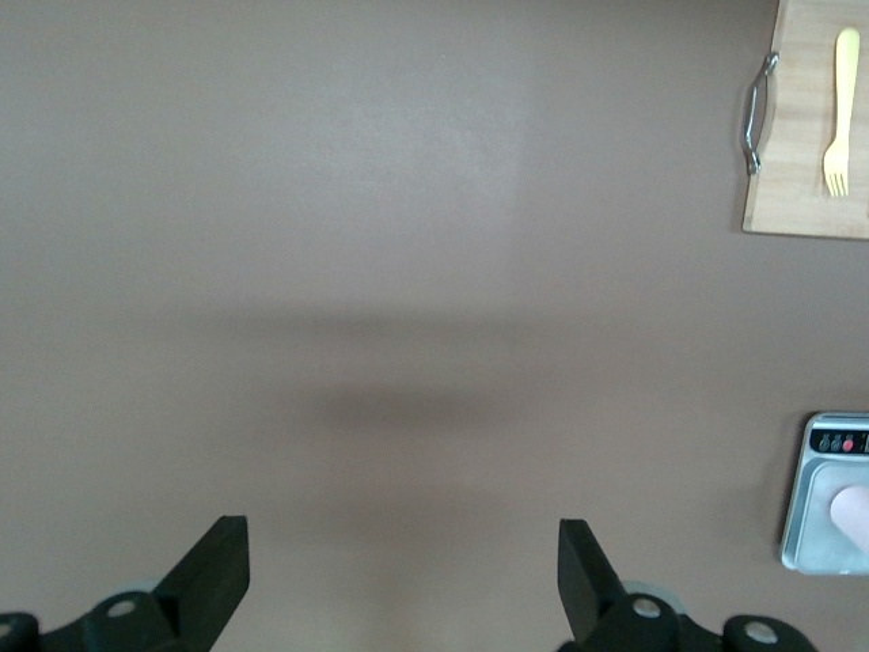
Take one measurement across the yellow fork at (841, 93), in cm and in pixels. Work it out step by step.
Physical span ≈ 16.2 cm
Endpoints: (834, 196), (847, 28)
Span in the image = √((847 - 834)² + (196 - 28)²) = 169 px
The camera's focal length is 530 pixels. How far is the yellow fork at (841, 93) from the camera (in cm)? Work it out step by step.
Distance from the camera = focal length × physical span / span in the image = 530 × 16.2 / 169 = 50.8 cm
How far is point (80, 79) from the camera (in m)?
0.49
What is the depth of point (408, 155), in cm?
52.9
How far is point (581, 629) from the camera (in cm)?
12.2
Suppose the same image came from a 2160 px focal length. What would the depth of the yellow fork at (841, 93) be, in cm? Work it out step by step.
Distance from the camera = focal length × physical span / span in the image = 2160 × 16.2 / 169 = 207.1 cm
